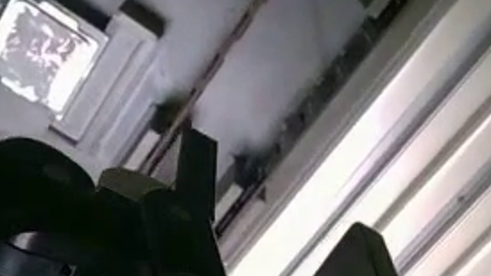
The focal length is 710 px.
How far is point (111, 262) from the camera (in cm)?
10.1
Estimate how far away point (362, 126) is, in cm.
27.7
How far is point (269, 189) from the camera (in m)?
0.278
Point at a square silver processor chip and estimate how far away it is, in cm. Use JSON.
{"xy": [40, 51], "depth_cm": 24.7}
